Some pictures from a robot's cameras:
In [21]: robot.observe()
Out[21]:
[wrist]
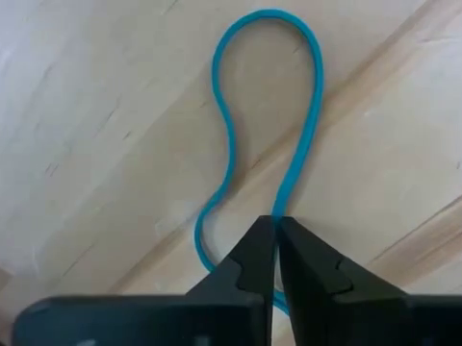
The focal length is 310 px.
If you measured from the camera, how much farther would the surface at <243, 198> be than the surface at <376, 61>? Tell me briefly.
2.0 centimeters, approximately.
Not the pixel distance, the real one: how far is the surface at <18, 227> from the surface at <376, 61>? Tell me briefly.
Somewhere around 12.3 centimeters.
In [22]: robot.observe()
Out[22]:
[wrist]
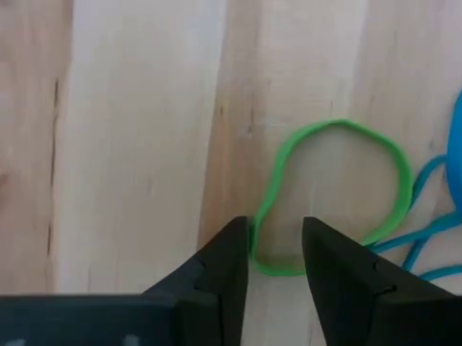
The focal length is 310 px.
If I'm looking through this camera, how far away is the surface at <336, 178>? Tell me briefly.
8.7 centimeters.
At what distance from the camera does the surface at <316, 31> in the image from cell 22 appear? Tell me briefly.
8.2 centimeters from the camera.
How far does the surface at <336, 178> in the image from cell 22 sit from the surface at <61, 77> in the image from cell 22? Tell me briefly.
Around 7.7 centimeters, point to point.
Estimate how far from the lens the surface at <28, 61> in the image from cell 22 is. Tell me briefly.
Approximately 7.8 centimeters.
